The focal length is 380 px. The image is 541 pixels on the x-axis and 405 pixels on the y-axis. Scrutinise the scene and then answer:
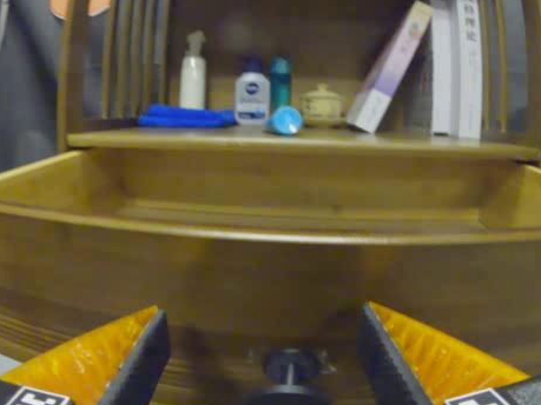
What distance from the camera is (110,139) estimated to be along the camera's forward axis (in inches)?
15.07

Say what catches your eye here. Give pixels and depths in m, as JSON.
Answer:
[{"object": "white spray bottle", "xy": [192, 73], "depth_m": 0.638}, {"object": "countertop", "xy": [403, 144], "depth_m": 0.374}, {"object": "small jar", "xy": [322, 104], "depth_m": 0.607}, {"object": "small white bottle", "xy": [251, 93], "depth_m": 0.646}, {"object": "wooden drawer", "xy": [297, 270], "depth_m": 0.150}]

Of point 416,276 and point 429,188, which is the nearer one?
point 416,276

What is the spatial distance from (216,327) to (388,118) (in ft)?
2.042

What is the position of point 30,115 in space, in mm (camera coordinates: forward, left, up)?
(1001, 770, 294)

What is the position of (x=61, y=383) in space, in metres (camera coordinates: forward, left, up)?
(0.084, 0.059, -0.062)

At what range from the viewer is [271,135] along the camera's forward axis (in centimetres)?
41.4

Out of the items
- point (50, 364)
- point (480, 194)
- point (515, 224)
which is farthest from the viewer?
point (480, 194)

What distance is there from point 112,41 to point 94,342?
1.549 ft

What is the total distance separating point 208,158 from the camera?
0.457m

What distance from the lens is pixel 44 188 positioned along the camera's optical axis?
31.5 centimetres

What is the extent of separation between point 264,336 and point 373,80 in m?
0.493

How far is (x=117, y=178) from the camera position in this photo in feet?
1.537

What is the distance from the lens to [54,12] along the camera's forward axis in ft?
2.882

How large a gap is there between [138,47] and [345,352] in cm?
57.6

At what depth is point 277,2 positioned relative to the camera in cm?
63.1

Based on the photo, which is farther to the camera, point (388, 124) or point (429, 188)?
point (388, 124)

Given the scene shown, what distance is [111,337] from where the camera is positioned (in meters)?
0.119
